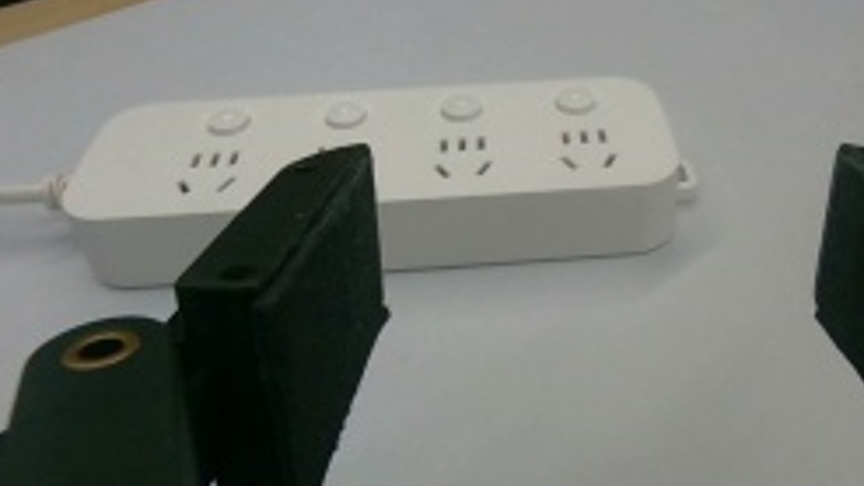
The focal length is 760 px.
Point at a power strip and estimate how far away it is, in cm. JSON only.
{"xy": [529, 173], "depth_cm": 25.9}
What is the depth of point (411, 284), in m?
0.26
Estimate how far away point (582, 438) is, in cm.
21.6
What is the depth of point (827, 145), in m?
0.32
